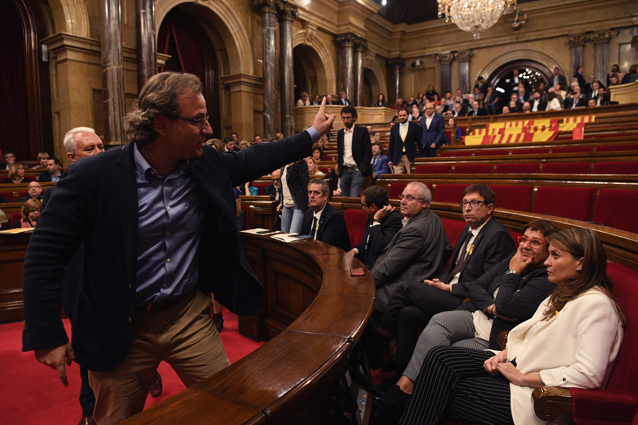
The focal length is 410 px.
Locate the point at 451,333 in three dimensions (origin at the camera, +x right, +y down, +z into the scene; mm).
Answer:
(615, 562, 1882)

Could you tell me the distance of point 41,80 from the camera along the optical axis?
7.39 m

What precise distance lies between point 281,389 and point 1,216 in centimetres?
406

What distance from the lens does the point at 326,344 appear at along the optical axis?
41.2 inches

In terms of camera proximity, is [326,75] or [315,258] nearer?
[315,258]

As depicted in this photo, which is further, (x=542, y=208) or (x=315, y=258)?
(x=542, y=208)

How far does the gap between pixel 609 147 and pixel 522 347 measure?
13.6 ft

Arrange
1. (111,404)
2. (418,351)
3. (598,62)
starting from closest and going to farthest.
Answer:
(111,404), (418,351), (598,62)

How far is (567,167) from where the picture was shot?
12.7 ft

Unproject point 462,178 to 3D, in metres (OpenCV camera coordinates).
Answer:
(1.37, -0.32, 3.88)

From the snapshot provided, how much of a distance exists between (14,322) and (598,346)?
3845 millimetres

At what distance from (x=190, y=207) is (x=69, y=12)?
292 inches

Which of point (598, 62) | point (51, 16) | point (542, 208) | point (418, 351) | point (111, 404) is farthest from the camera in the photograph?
point (598, 62)

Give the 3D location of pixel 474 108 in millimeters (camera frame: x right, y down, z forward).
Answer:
(3909, -2606, 10211)

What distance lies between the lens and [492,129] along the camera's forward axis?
27.6 ft

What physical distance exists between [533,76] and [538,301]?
15113 millimetres

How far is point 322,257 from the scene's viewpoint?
2135 mm

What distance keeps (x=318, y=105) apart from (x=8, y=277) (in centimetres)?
901

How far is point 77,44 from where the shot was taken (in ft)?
22.2

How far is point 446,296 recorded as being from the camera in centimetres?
213

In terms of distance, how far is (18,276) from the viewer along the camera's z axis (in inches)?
128

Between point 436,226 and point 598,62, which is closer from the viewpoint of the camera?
point 436,226

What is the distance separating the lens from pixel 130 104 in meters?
7.46
